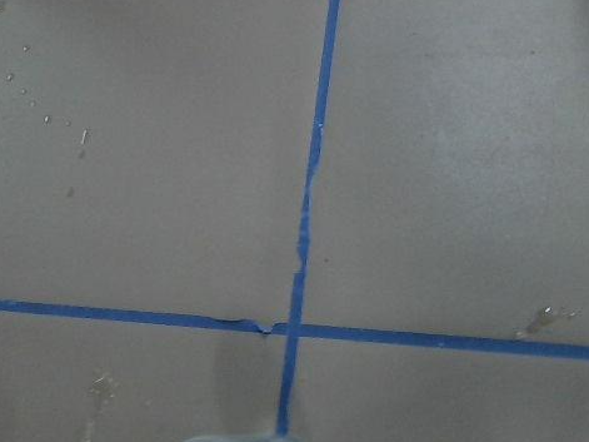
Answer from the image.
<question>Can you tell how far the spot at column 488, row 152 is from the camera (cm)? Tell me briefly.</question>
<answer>About 45.8 cm from the camera.</answer>
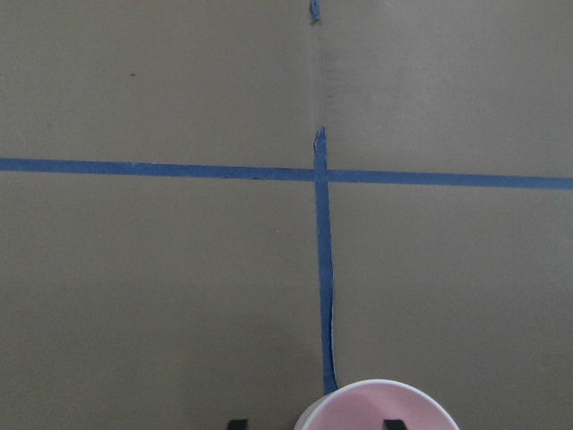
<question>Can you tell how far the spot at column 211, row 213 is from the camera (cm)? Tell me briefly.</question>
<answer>About 28.9 cm from the camera.</answer>
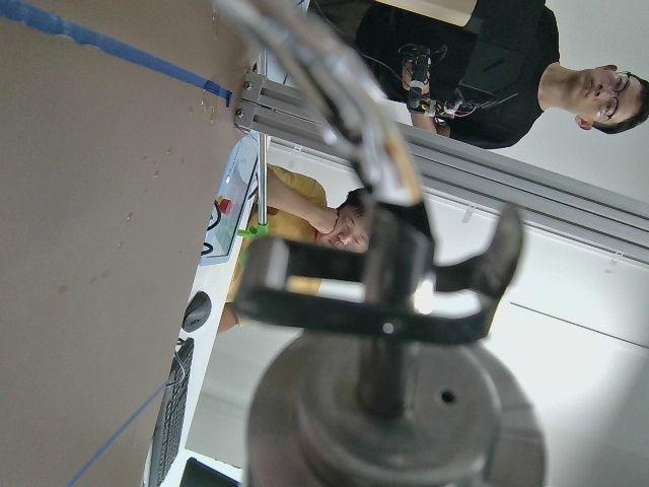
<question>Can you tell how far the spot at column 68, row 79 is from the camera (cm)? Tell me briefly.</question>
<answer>About 26.6 cm from the camera.</answer>
